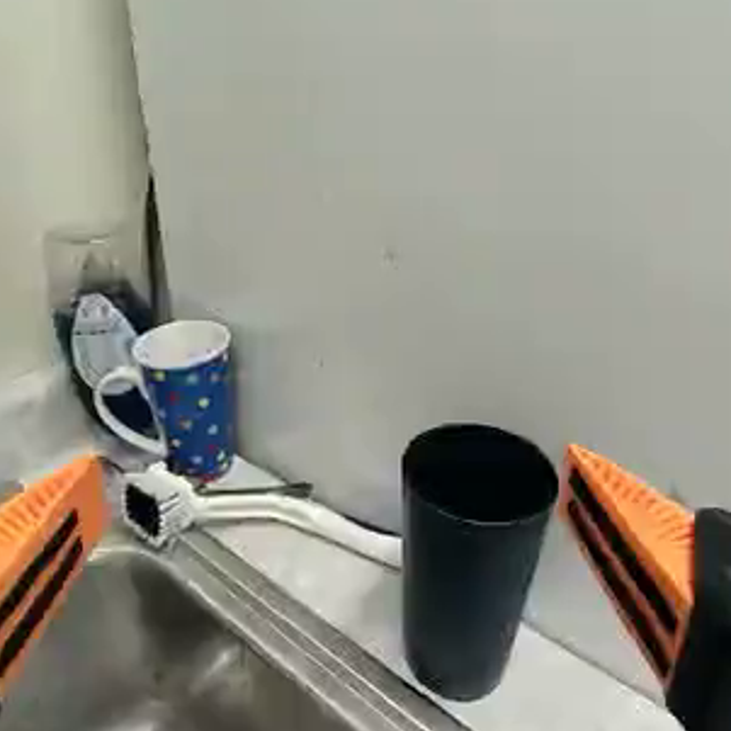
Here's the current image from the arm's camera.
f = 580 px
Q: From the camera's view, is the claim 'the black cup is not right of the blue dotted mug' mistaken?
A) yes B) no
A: A)
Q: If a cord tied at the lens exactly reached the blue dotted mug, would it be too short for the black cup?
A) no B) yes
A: A)
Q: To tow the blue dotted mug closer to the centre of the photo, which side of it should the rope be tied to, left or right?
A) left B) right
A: B)
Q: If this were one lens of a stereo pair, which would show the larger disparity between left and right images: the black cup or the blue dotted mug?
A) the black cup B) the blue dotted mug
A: A)
